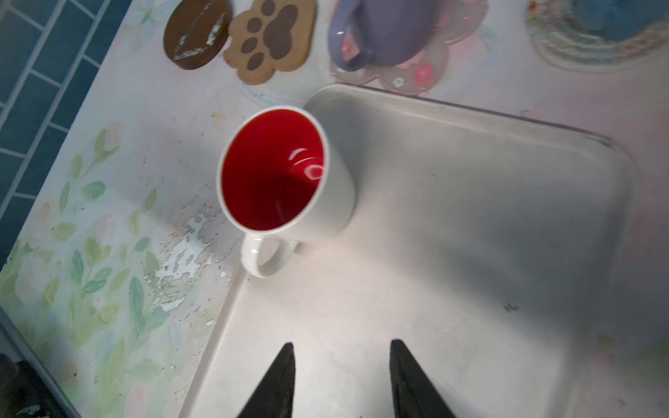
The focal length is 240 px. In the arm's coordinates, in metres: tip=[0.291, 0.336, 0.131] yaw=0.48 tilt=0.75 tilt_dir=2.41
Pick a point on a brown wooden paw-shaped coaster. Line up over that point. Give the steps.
Brown wooden paw-shaped coaster: at (270, 31)
Going straight down, the gripper lands at: (379, 311)
Gap right in the picture ≈ -0.118 m
Gap up in the picture ≈ 0.302 m
Picture right, in the arm's axes = (cos(yaw), sin(yaw)) = (cos(0.48), sin(0.48)) = (0.887, 0.462)
Picture up, in the arm's axes = (-sin(yaw), cos(yaw)) = (-0.462, 0.887)
Move = gap right × picture right + gap up × picture up = -0.118 × (0.887, 0.462) + 0.302 × (-0.462, 0.887) = (-0.244, 0.213) m
New position = tip + move = (0.291, 0.336) + (-0.244, 0.213) = (0.047, 0.549) m
Length of the move = √((-0.244)² + 0.213²) = 0.324 m
Lined up to begin with (within 0.02 m)? 0.324 ≥ 0.02, so no
